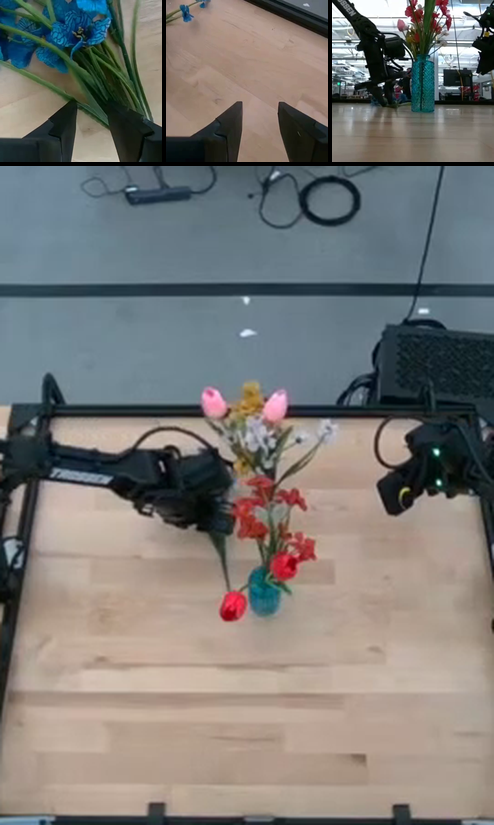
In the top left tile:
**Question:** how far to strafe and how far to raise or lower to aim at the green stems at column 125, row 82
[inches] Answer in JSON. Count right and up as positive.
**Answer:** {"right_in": 1, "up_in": 1}

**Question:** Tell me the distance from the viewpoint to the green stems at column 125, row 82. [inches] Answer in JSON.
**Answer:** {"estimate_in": 4}

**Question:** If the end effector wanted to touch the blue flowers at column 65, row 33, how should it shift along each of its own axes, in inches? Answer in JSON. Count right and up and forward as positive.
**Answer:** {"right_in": -1, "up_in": 2, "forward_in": 0}

